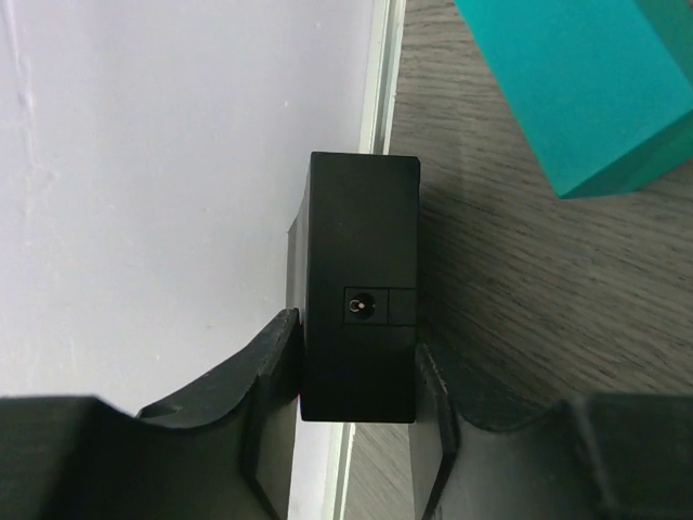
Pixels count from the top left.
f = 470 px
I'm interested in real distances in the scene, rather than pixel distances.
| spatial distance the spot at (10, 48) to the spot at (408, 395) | 6.7 in |
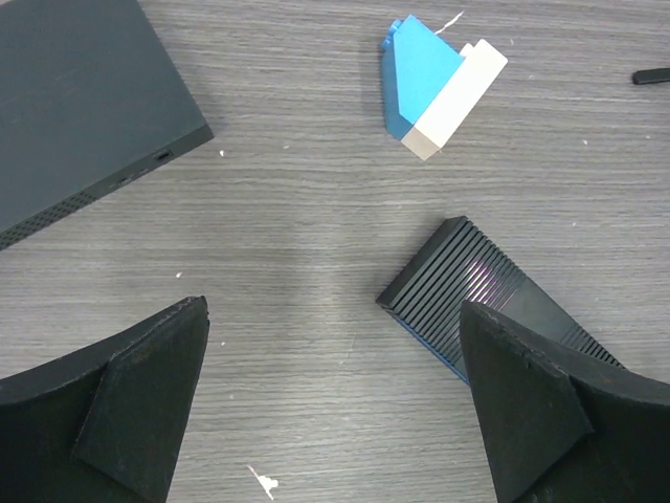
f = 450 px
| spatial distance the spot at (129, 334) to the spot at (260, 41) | 8.3 in |
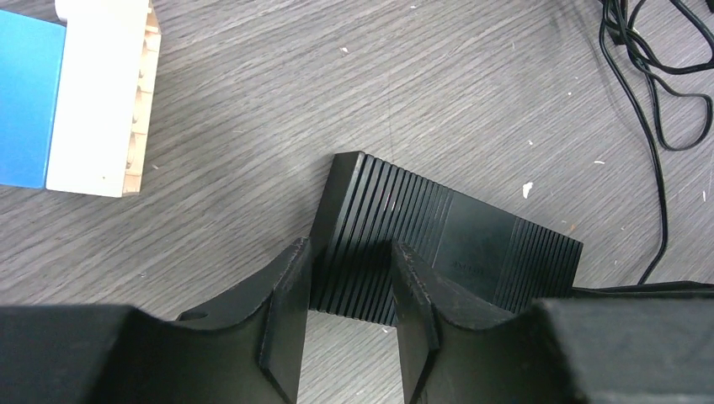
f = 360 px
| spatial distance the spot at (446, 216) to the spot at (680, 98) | 9.5 in |
